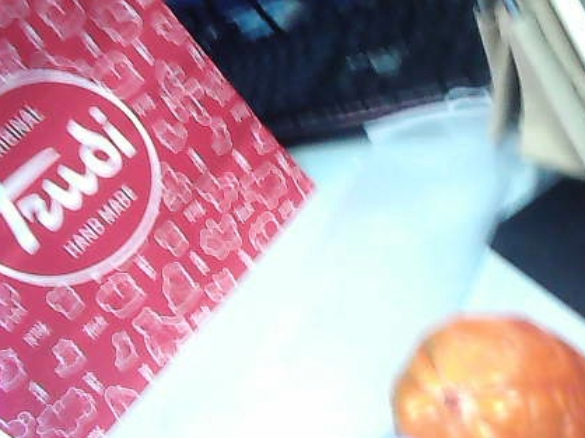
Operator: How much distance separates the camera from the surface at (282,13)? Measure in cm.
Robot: 64.4 cm.
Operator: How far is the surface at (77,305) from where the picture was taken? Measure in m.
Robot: 0.379 m.
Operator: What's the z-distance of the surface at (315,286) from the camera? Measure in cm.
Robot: 39.9 cm.
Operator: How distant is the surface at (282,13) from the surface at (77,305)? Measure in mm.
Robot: 390 mm.
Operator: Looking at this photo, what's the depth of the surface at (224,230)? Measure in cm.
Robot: 43.3 cm.
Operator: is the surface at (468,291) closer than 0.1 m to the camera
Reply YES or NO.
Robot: NO.
